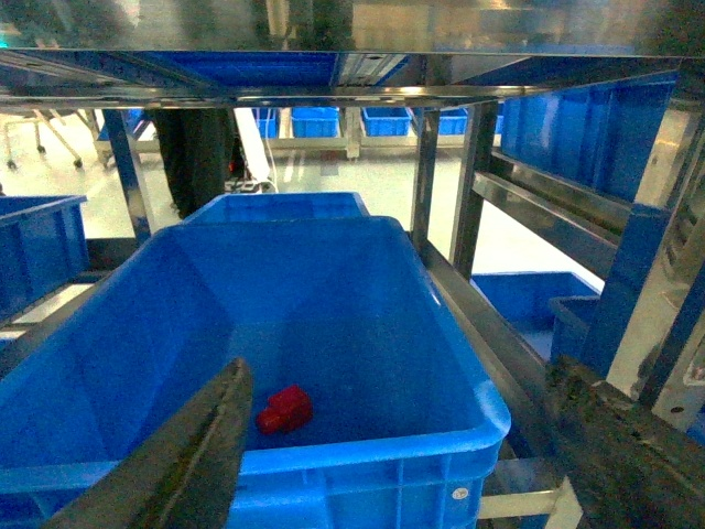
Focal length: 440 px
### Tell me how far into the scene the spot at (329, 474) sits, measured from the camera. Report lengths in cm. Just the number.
24.0

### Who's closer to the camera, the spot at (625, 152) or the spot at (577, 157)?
spot at (625, 152)

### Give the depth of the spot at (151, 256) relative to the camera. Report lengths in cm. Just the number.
53.6

